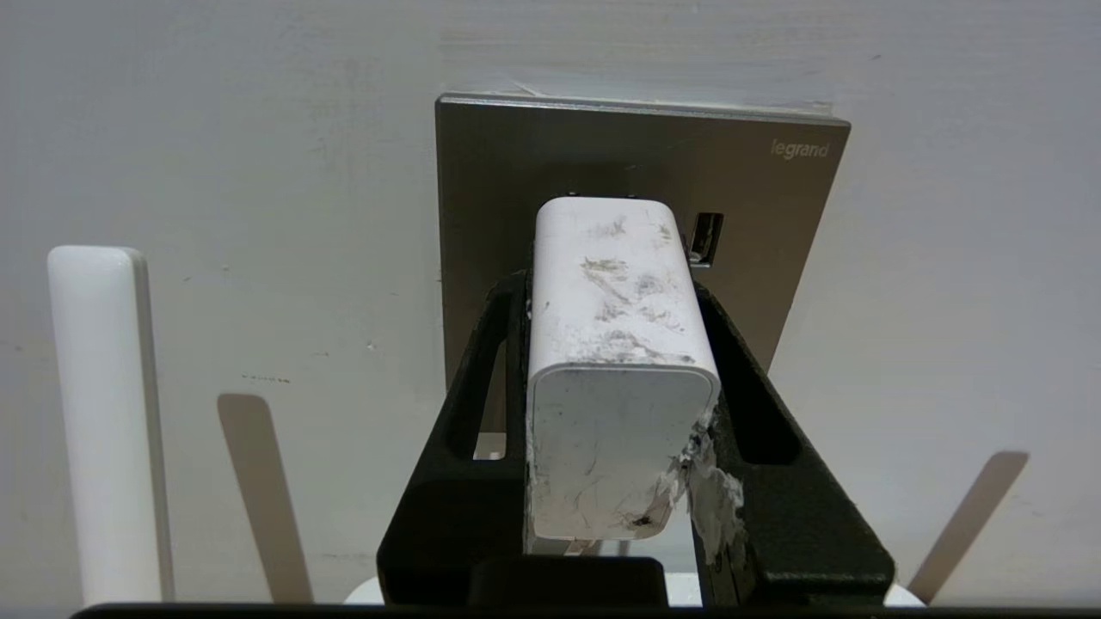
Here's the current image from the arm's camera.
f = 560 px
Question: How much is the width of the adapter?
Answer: 0.031 m

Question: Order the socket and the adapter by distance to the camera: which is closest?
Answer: the adapter

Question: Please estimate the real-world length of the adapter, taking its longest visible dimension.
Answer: 0.072 m

